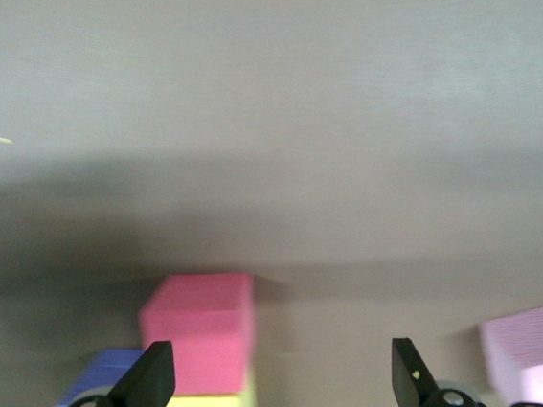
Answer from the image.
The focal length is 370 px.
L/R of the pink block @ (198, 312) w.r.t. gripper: Left
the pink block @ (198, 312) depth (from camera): 22 cm
